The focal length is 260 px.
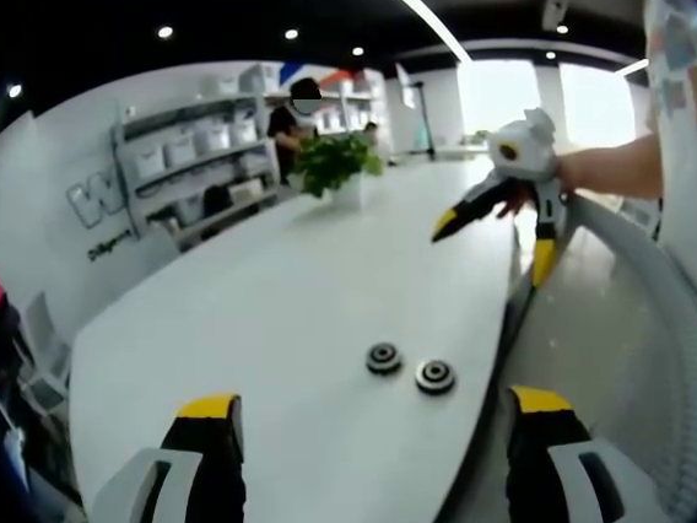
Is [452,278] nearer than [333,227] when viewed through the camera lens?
Yes

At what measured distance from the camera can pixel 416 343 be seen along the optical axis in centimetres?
31.8

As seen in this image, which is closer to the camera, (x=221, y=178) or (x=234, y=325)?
(x=234, y=325)

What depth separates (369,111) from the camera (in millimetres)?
3866

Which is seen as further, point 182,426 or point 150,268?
point 150,268

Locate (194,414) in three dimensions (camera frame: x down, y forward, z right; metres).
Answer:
(0.060, 0.079, -0.064)

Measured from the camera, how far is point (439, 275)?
1.457ft

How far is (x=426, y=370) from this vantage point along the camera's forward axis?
0.254 m

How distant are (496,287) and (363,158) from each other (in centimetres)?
66.9

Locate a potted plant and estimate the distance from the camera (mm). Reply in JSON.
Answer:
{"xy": [334, 162], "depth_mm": 867}

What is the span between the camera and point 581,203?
21.3cm

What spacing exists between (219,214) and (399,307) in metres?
2.119

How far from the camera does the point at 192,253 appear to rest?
3.236 ft

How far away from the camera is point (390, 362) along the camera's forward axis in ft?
0.907

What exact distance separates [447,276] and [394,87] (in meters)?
5.339

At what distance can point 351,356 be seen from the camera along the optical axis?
323 millimetres

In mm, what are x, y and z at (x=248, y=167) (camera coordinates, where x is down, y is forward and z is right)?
(-1070, 2691, -1146)

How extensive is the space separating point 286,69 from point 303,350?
3829 mm
